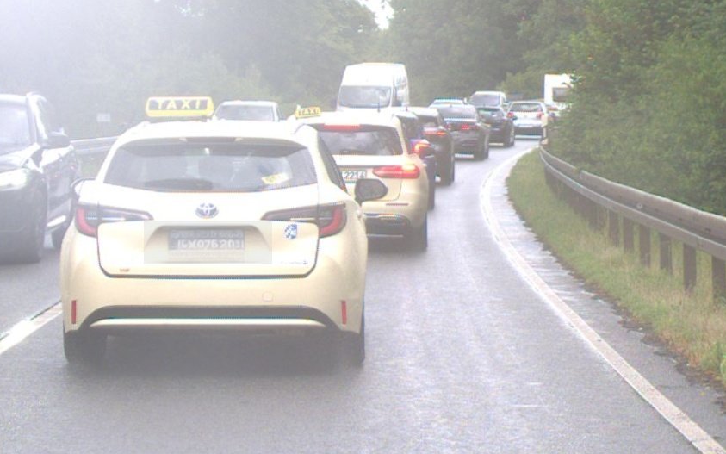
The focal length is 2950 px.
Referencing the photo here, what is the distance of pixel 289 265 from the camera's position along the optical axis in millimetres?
16122

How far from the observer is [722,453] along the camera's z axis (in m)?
13.2

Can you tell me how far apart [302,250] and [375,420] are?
1.98 m

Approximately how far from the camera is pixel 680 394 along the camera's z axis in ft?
52.8

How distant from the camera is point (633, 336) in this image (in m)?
19.9

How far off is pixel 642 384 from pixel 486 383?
0.88 meters

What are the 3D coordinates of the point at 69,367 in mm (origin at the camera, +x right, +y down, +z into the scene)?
(-1659, 787, 16691)

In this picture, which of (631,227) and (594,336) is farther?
(631,227)

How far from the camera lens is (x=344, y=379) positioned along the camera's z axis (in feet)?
54.6

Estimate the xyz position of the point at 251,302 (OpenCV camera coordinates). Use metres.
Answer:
(-0.61, 0.41, 16.07)

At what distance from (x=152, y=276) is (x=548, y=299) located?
26.5ft

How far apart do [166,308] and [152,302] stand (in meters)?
0.09

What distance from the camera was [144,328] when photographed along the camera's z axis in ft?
52.9

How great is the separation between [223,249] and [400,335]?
4.00 m

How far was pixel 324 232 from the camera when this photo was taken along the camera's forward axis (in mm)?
16154

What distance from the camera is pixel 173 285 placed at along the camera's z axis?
16.1m

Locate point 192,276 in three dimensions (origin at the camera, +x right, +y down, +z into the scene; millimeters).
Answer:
(-932, 268, 16098)

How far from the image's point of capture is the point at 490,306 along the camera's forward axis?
22.7 meters

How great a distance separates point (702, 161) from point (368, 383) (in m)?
20.2
